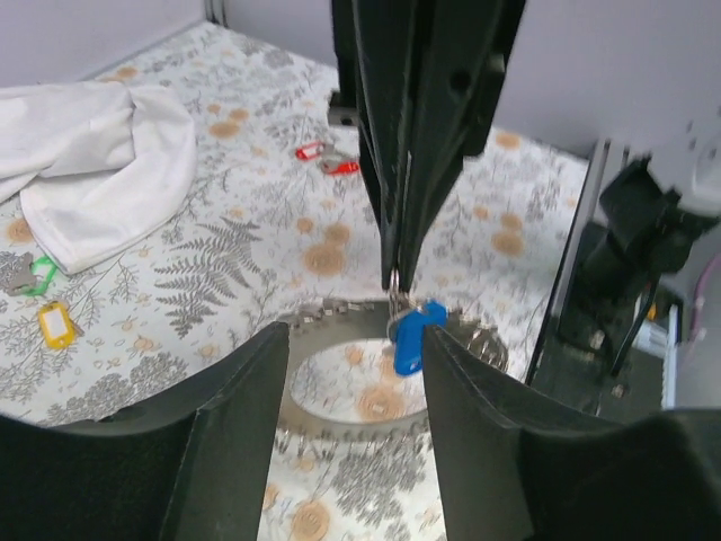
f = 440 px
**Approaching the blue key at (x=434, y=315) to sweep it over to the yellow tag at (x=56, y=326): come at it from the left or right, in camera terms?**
right

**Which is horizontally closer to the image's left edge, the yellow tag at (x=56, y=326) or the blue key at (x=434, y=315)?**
the yellow tag

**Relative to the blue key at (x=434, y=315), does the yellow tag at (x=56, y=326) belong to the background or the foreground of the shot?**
the background

